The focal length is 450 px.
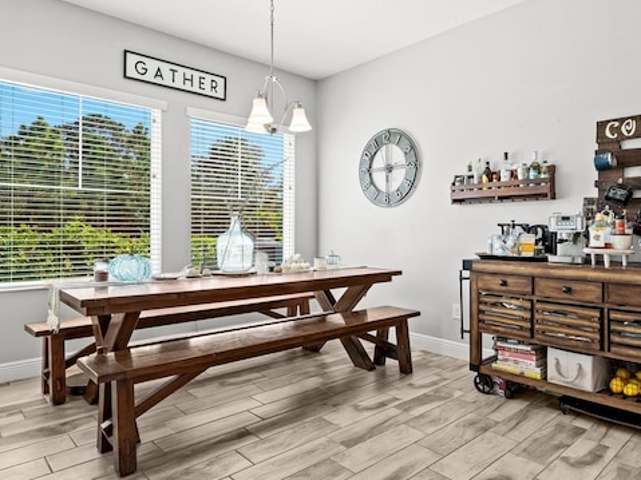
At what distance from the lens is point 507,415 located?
8.63 ft

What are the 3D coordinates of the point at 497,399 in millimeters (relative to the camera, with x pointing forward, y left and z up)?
(2888, -1141, -1025)

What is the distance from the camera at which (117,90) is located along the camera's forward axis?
3749mm

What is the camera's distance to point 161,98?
3987 millimetres

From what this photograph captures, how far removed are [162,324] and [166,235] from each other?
1185 mm

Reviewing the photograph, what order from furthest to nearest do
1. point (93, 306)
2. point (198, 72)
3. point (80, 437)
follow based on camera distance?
point (198, 72) > point (80, 437) > point (93, 306)

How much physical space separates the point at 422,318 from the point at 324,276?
1.50 metres

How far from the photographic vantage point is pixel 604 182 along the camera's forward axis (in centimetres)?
283

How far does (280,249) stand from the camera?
16.3 feet

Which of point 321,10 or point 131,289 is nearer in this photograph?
point 131,289

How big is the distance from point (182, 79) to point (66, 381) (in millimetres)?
2621

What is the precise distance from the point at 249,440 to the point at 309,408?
0.49 metres

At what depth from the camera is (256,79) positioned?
4.61 meters

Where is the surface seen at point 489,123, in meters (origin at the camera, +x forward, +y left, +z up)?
(3.54, -1.35, 0.93)

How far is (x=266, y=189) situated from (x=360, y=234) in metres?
1.11

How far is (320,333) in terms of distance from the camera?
287 cm

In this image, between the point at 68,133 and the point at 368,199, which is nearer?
the point at 68,133

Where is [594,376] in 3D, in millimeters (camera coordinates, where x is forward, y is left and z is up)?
(2492, -1547, -768)

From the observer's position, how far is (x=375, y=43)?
4.10 metres

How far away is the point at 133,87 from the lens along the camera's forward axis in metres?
3.84

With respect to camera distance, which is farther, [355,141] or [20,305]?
[355,141]

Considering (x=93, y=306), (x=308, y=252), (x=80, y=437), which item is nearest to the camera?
(x=93, y=306)

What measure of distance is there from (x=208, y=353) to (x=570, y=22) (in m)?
3.20
